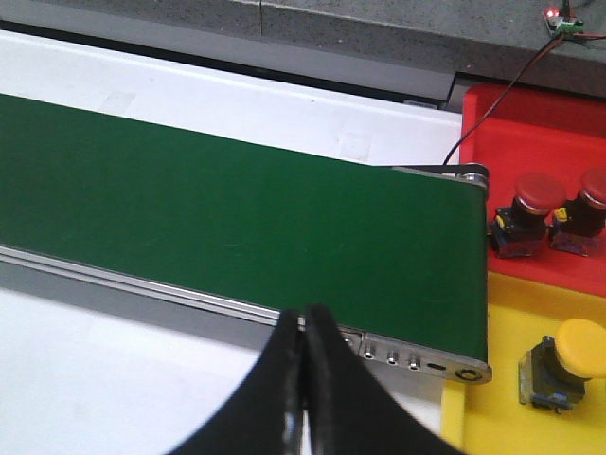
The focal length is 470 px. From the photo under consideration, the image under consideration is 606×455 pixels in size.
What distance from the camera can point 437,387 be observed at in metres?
0.341

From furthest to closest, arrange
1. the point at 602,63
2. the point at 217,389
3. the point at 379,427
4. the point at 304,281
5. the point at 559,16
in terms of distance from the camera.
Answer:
the point at 559,16, the point at 602,63, the point at 217,389, the point at 304,281, the point at 379,427

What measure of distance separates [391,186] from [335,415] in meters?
0.315

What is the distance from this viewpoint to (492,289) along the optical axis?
0.377 m

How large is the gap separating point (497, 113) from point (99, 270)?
440 mm

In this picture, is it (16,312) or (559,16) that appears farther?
(559,16)

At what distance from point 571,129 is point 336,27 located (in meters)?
0.280

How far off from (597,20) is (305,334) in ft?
1.842

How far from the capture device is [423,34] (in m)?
0.475

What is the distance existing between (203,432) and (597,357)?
0.289 metres

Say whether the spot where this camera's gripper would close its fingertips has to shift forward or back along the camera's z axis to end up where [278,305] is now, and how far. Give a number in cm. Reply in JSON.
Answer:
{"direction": "forward", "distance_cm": 18.8}

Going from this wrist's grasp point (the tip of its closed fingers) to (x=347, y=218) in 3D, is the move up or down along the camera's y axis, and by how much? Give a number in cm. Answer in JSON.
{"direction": "up", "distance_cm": 3.1}

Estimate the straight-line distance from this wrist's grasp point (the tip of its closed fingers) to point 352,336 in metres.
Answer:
0.187

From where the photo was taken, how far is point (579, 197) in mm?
382

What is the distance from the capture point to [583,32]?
463 millimetres

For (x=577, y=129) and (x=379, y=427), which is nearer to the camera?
(x=379, y=427)

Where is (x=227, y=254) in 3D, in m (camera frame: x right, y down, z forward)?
(-0.051, 0.027, 0.327)

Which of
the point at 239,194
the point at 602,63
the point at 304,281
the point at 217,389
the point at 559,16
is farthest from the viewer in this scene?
the point at 559,16

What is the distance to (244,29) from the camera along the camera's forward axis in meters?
0.523

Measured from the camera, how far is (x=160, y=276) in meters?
0.315

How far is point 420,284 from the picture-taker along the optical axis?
1.040 feet

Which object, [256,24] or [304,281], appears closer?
[304,281]

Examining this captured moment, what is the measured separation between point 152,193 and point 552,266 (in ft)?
1.119

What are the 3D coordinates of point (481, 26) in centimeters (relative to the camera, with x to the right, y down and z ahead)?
(18.5, -19.5, 48.1)

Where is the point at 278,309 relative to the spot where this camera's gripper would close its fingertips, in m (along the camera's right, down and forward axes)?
(-0.017, 0.028, 0.186)

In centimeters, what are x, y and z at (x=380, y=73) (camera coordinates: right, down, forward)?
(9.2, -16.4, 53.7)

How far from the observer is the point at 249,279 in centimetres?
31.6
